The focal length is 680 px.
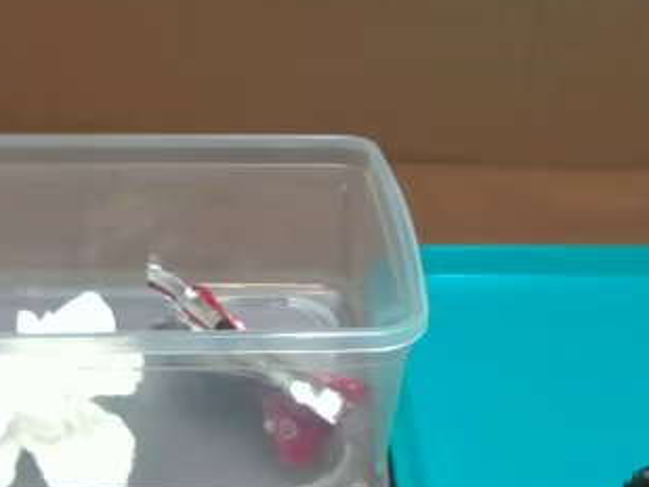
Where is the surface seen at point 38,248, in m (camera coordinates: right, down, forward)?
(-0.175, 0.003, 0.411)

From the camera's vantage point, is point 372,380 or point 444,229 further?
point 444,229

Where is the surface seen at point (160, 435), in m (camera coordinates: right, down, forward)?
(-0.068, 0.080, 0.279)

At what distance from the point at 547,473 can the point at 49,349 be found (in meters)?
0.224

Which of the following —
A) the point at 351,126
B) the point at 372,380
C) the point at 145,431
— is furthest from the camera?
the point at 351,126

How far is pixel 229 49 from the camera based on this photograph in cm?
58.1

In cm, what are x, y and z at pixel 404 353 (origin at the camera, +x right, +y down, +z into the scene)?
(2.7, 3.8, 23.7)

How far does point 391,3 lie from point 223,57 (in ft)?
0.484

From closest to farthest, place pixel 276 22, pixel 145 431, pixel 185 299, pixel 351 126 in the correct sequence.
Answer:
pixel 145 431
pixel 185 299
pixel 276 22
pixel 351 126

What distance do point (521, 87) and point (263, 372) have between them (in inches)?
17.58

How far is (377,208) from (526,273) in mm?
171

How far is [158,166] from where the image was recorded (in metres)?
0.384

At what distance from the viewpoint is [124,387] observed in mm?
251

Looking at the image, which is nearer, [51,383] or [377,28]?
[51,383]

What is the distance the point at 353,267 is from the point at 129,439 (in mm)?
179

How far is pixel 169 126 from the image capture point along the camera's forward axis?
61.7 centimetres

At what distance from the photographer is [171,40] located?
576mm

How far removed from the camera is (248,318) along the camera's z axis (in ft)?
1.327

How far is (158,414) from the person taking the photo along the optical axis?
26.7 centimetres

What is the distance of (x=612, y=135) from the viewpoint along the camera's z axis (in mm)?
628

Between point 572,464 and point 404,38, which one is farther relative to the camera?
point 404,38

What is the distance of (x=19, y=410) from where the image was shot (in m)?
0.274

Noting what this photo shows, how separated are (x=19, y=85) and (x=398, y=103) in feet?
1.098
